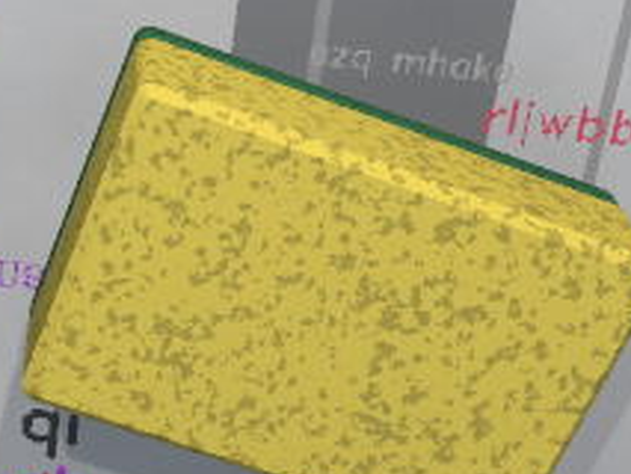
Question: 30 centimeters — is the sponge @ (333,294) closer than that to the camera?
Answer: yes

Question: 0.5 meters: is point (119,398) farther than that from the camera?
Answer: no

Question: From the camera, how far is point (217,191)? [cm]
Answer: 24.7 centimeters

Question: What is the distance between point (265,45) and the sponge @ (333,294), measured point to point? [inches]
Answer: 1.8 inches

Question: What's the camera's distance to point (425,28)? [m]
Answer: 0.274 meters

